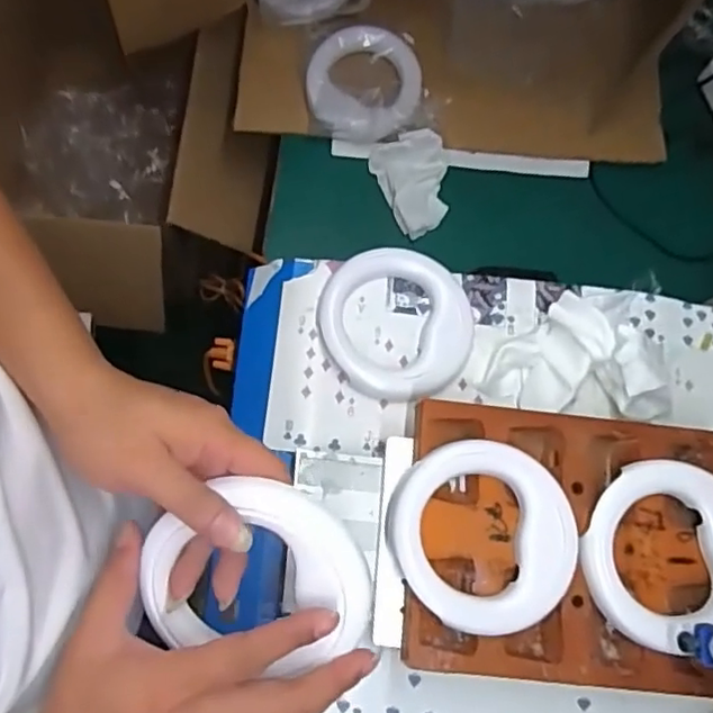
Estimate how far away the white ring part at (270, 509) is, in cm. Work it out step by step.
Edge pixels: (139, 579), (371, 579)
Actual size ≈ 13.1 cm
Size in pixels = 371 - 139 = 232 px
Focal length ≈ 680 px
Distance from the camera = focal length · actual size / size in pixels = 680 · 13.1 / 232 = 38.4 cm
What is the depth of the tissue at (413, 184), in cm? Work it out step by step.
Edge pixels: (376, 144), (422, 236)
Actual size ≈ 11.9 cm
Size in pixels = √((422 - 376)² + (236 - 144)²) = 103 px
Distance from the camera = focal length · actual size / size in pixels = 680 · 11.9 / 103 = 78.6 cm
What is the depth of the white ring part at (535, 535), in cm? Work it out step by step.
Edge pixels: (481, 440), (481, 636)
Actual size ≈ 14.2 cm
Size in pixels = 636 - 440 = 196 px
Distance from the camera = focal length · actual size / size in pixels = 680 · 14.2 / 196 = 49.3 cm
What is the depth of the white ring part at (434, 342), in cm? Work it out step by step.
Edge pixels: (317, 325), (473, 325)
Actual size ≈ 13.4 cm
Size in pixels = 473 - 317 = 156 px
Distance from the camera = focal length · actual size / size in pixels = 680 · 13.4 / 156 = 58.4 cm
